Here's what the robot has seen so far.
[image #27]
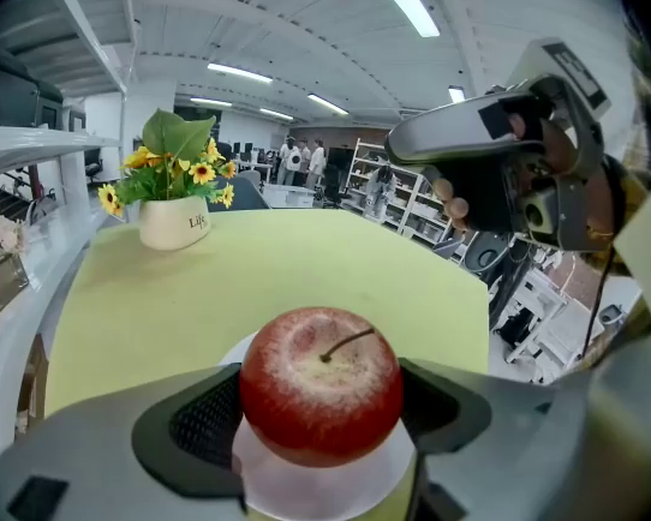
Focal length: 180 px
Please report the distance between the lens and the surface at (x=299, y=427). About 57 mm
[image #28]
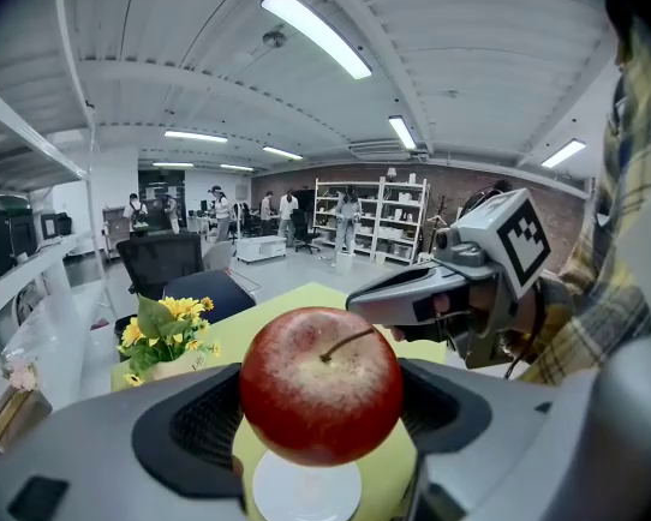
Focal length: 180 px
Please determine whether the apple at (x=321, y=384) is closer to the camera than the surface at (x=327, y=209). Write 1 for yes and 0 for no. 1
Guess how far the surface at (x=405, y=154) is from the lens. About 3679 mm
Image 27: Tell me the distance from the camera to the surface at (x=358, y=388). About 68 mm
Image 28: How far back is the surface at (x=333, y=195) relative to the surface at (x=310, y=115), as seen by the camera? About 1968 mm
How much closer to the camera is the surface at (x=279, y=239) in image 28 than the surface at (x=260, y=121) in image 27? 797 mm
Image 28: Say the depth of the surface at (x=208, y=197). About 5073 mm
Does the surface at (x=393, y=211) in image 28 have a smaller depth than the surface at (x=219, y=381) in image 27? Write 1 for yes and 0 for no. 0
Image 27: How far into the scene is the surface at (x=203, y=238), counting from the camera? About 288 mm
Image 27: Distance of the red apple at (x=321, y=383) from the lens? About 67 mm
